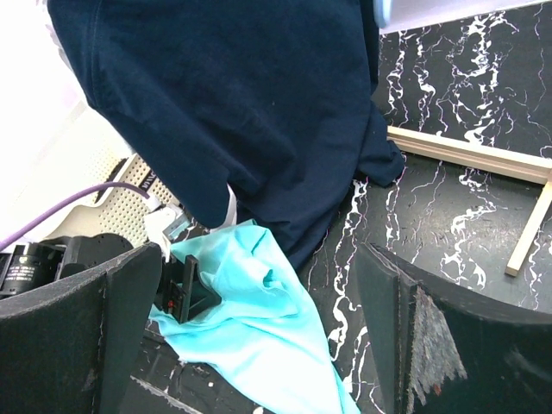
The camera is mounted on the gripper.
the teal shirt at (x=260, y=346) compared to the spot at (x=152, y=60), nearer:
the spot at (x=152, y=60)
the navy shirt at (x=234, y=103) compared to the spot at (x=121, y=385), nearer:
the spot at (x=121, y=385)
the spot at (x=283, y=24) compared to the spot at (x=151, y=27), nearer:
the spot at (x=151, y=27)
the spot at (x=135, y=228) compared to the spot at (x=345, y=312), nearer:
the spot at (x=345, y=312)
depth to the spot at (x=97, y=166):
80.8 cm
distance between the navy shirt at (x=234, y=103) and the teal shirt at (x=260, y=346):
32.8 cm
